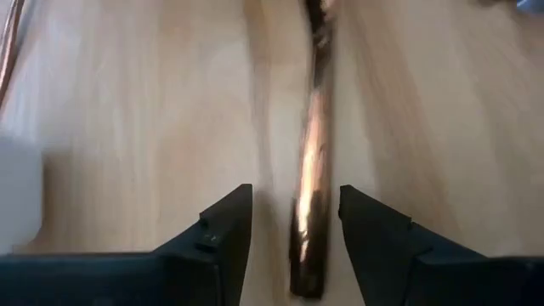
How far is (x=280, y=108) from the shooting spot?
0.407 ft

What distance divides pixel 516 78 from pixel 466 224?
0.210 feet

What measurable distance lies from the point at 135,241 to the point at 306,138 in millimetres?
87

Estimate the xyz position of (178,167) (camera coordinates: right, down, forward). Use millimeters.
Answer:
(-44, 5, 125)

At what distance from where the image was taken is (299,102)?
0.404ft

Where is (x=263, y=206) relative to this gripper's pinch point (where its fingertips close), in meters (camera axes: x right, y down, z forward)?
(-0.014, 0.002, 0.006)

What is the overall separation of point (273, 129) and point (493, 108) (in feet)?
0.30

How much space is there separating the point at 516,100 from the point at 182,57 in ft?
0.49

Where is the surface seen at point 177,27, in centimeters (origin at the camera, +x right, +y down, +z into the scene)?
(-5.0, -6.7, 14.2)

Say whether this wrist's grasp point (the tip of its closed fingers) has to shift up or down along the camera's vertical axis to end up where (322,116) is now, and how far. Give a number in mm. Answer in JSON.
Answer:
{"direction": "up", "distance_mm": 36}

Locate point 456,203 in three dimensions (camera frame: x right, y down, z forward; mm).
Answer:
(70, 18, 105)

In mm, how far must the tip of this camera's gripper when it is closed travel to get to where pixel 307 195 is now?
6

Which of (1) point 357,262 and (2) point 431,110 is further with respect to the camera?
(2) point 431,110

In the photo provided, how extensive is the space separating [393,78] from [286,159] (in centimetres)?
5.9

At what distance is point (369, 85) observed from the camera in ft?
0.39

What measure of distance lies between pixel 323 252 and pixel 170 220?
0.07 meters

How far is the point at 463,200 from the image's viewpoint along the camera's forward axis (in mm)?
105

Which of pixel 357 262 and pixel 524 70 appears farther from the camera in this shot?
pixel 524 70

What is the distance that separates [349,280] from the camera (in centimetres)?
10.5

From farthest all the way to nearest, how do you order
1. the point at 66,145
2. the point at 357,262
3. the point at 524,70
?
the point at 66,145 → the point at 524,70 → the point at 357,262

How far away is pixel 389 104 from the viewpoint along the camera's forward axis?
117 millimetres

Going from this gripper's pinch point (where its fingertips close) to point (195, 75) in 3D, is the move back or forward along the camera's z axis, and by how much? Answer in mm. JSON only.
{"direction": "forward", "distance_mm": 25}

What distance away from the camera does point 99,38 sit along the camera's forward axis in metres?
0.15

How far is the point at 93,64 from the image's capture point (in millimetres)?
145

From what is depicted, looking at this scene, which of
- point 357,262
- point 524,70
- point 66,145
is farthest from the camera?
point 66,145

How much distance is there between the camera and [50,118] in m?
0.14

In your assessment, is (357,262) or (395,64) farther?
(395,64)
